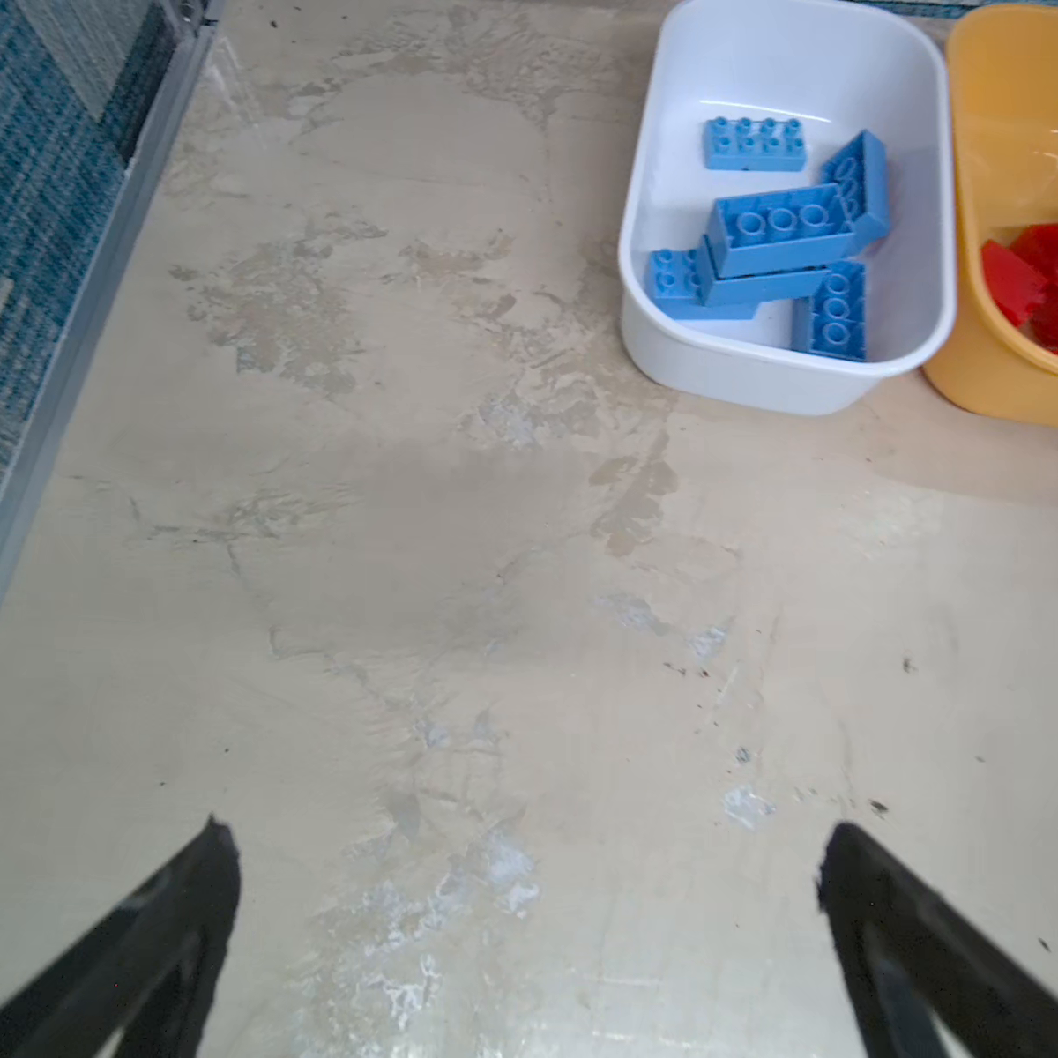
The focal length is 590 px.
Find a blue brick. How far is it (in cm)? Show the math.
Location: (741, 145)
Edge pixels: (702, 142), (805, 145)
Span in the image = sqrt((805 - 702)^2 + (145 - 142)^2) = 103 px
Actual span: about 6.6 cm
Distance from the camera = focal length * actual span / span in the image = 590 * 6.6 / 103 = 37.8 cm
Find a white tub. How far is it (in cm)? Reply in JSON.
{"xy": [836, 63], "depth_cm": 37.5}
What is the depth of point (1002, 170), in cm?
39.0
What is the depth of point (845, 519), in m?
0.317
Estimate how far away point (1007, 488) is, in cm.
32.3
